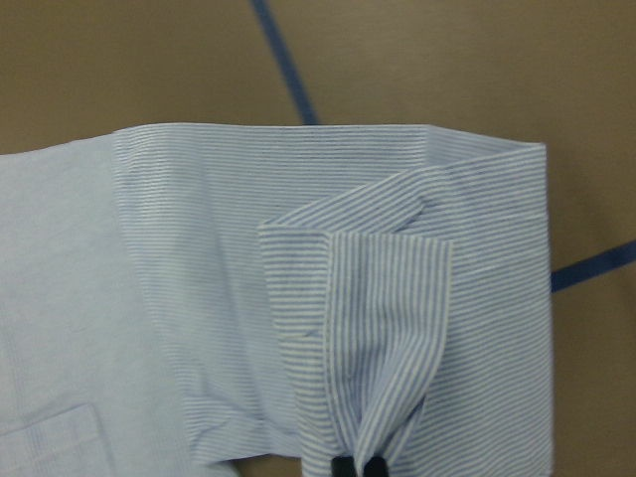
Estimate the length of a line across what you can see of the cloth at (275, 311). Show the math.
Physical size ≈ 19.4 cm
Opposite edges: (275, 127), (275, 453)
Size in pixels = 453 − 127 = 326 px
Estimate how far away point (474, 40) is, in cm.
25.8
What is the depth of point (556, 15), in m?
0.249
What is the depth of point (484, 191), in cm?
21.2
